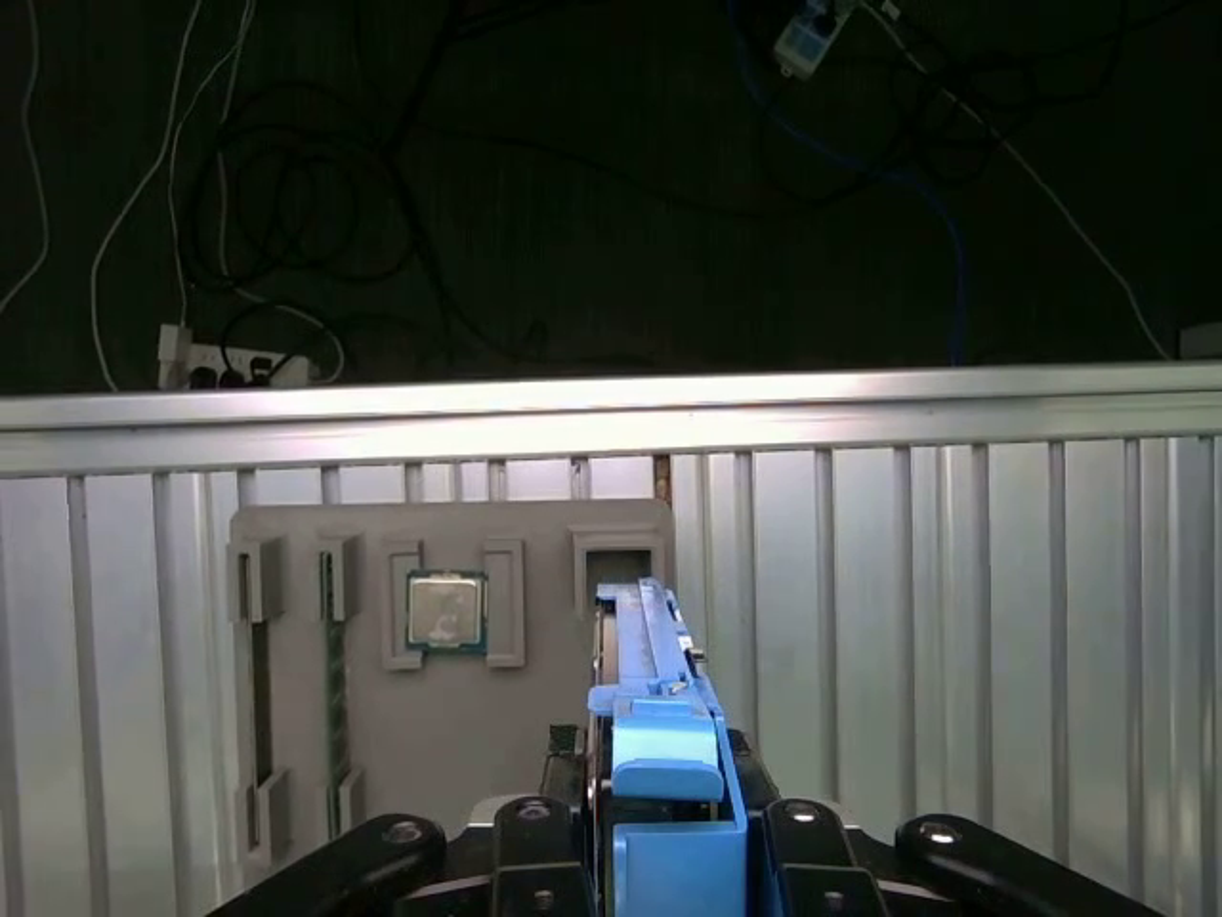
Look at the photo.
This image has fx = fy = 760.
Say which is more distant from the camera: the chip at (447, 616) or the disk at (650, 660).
chip
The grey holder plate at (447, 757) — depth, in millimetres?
359
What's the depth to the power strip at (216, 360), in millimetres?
1164
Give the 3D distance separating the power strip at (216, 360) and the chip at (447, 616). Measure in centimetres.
100.8
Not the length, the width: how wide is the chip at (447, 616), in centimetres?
3.7
